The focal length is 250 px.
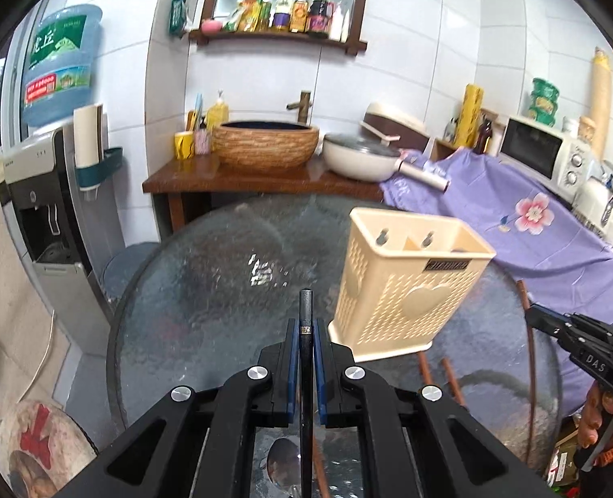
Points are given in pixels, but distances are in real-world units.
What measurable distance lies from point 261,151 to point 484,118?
1.042 meters

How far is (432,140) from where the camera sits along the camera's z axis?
1159mm

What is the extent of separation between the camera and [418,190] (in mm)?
783

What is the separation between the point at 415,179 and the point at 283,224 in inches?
20.88

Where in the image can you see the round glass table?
(211, 312)

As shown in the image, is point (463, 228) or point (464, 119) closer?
point (463, 228)

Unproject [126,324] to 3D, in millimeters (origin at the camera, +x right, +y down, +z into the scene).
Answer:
(-237, 96, 253)

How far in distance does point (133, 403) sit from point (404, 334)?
30.7cm

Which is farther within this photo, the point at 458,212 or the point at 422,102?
the point at 422,102

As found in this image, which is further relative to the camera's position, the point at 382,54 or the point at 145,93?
the point at 382,54

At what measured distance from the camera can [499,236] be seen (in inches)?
25.56

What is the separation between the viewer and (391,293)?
0.648ft

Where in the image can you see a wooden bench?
[247, 183]

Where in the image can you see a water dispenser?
(44, 215)

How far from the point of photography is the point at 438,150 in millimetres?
1153

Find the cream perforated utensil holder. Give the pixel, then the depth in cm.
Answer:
(409, 296), 20.3 cm

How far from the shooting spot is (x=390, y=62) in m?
0.907

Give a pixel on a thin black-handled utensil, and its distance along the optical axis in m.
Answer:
[306,308], 0.120 m

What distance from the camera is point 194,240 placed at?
1.409 ft

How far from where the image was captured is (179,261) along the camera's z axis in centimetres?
37.4

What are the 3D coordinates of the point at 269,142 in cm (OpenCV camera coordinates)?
(-11.1, -32.0, 68.9)

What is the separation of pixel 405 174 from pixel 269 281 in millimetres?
653
